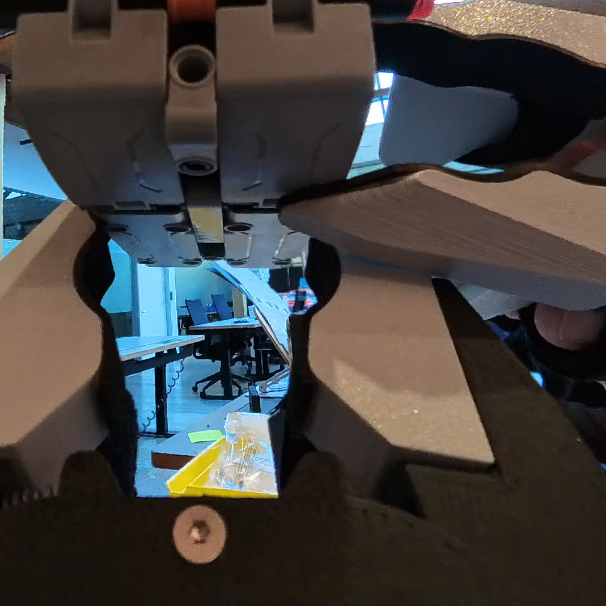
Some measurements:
**Distance of point (368, 498) from the lens?**
7.7 centimeters

**How far does the camera sit from point (178, 55)?**
6.3 centimeters

**How far is point (20, 45) from me, looking through this camera?**
5.9 centimeters

**For this image, determine the depth of point (347, 346).**
8.2 centimeters

**Estimate the true distance between point (20, 45) and point (450, 295).**
8.8 centimeters

**Let me know the depth of point (573, 274).**
9.5 centimeters

